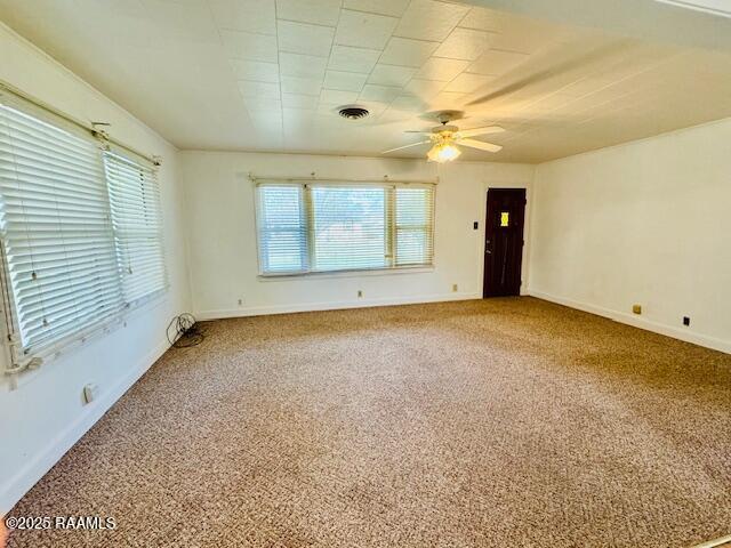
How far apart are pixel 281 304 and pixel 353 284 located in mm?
1176

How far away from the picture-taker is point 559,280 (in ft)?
17.8

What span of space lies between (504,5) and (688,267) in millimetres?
4126

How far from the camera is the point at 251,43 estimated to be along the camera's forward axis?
188 cm

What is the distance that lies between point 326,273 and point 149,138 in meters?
2.76

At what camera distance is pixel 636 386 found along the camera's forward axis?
2.70 m

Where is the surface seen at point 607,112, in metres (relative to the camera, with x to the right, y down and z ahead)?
(2.30, -1.54, 3.06)

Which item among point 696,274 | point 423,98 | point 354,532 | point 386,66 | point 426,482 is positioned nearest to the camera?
point 354,532

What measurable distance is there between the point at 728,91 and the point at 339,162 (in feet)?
13.4

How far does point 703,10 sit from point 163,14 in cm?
233

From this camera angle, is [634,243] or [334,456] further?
[634,243]

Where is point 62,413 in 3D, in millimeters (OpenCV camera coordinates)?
(-1891, 873, 2004)

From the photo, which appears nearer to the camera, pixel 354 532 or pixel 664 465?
pixel 354 532

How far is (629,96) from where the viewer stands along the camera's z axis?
8.79ft

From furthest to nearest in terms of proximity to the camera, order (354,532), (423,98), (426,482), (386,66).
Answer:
(423,98), (386,66), (426,482), (354,532)

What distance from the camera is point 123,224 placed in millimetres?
2885

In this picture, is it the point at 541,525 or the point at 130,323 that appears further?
the point at 130,323

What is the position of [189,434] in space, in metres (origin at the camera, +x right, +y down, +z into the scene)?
(-1.18, 1.07, 2.15)

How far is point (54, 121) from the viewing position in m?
2.02

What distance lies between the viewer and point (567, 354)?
337 cm

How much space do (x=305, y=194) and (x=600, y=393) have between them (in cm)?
418

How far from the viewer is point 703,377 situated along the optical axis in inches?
112

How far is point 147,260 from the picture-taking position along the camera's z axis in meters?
3.33
